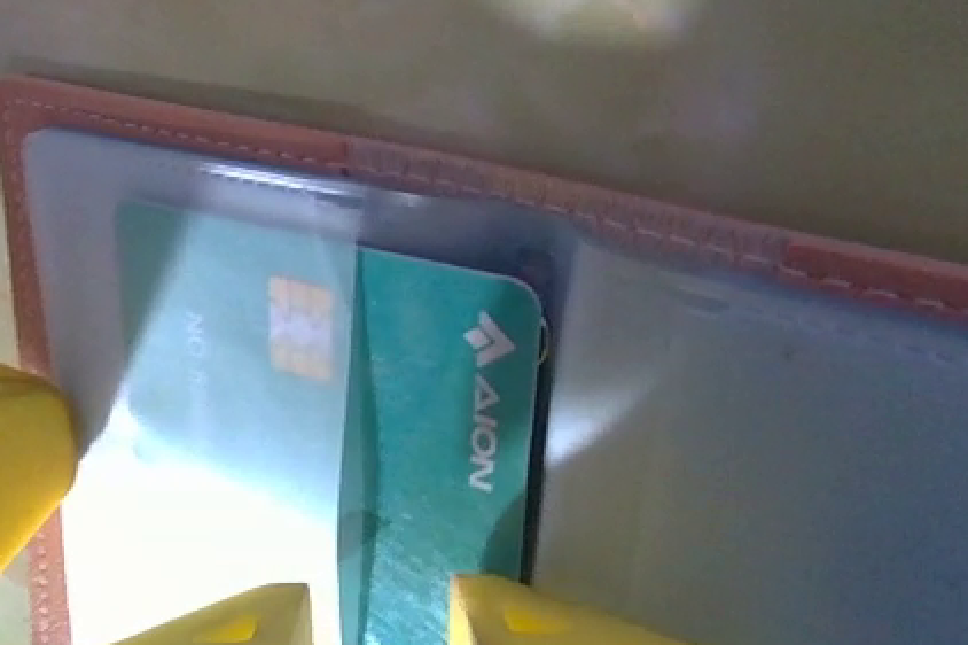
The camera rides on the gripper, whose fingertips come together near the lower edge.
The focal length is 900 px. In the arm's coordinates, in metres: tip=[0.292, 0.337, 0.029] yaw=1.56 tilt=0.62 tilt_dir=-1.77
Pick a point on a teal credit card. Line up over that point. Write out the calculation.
Teal credit card: pixel (427, 478)
Where the gripper would land: (428, 574)
Error right in the picture ≈ 0.000 m
Error up in the picture ≈ 0.013 m
Picture right, in the arm's axes = (cos(yaw), sin(yaw)) = (cos(1.56), sin(1.56)) = (0.011, 1.000)
Picture up, in the arm's axes = (-sin(yaw), cos(yaw)) = (-1.000, 0.011)
Move = error right × picture right + error up × picture up = 0.000 × (0.011, 1.000) + 0.013 × (-1.000, 0.011) = (-0.013, 0.000) m
Goal = tip + move = (0.292, 0.337) + (-0.013, 0.000) = (0.279, 0.337) m
Length of the move = √((-0.013)² + 0.000²) = 0.013 m
Lined up to begin with (within 0.02 m)? 0.013 < 0.02, so yes
